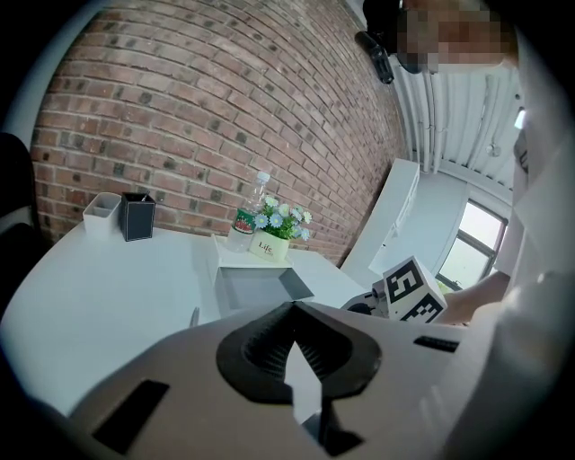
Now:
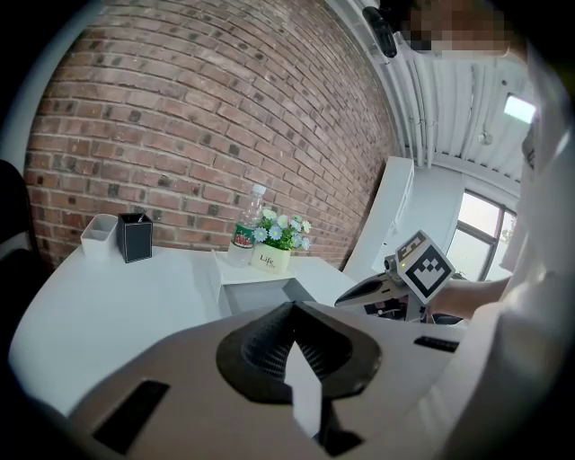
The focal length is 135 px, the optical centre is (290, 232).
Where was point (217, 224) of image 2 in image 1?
[219, 210]
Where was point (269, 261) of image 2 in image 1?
[268, 249]
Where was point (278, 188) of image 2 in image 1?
[282, 179]
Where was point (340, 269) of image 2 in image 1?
[338, 266]
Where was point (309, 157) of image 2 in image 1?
[315, 151]
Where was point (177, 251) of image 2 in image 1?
[177, 233]
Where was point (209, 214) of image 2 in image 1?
[212, 199]
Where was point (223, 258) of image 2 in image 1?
[222, 243]
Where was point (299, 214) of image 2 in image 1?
[301, 206]
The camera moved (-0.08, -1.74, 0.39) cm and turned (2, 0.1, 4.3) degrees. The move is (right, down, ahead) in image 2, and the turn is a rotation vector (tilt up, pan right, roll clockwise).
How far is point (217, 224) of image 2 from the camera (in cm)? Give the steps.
Same point in image 1: (219, 210)
Lens distortion: small
Corrected for the turn = (219, 210) rotated by (-2, -0.1, -4.3) degrees = (218, 220)
Disparity in y = 220 - 224 = -4 px, too small to triangulate
Depth by eye ~ 49.9 cm
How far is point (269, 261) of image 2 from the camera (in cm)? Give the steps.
Same point in image 1: (268, 249)
Lens distortion: small
Corrected for the turn = (268, 249) rotated by (-2, -0.1, -4.3) degrees = (269, 255)
Disparity in y = 255 - 261 = -6 px, too small to triangulate
Depth by eye ~ 38.1 cm
